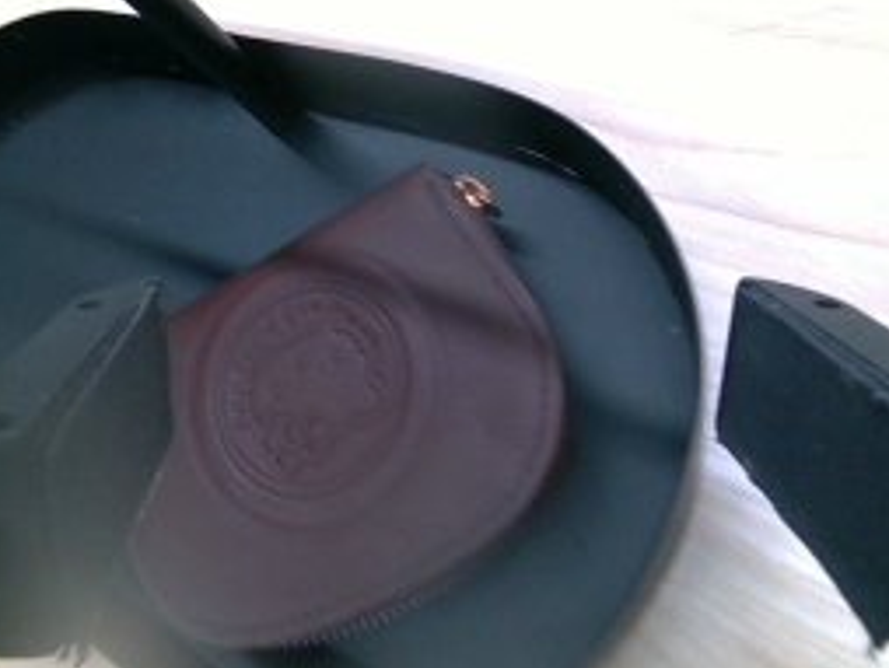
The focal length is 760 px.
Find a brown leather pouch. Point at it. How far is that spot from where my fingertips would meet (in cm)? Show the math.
Where the fingertips would meet: at (437, 320), depth ~ 11.2 cm
Brown leather pouch: at (365, 424), depth ~ 16.0 cm
Ahead = object depth - fingertip depth = 16.0 - 11.2 = 4.8 cm
Right of the fingertips ~ -1.1 cm
Down from the fingertips ~ 2.5 cm
Total distance = sqrt(ahead**2 + right**2 + down**2) = sqrt(4.8**2 + (-1.1)**2 + 2.5**2) = 5.5 cm
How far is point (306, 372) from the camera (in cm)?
17.0
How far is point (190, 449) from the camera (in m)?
0.175
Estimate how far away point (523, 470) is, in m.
0.145
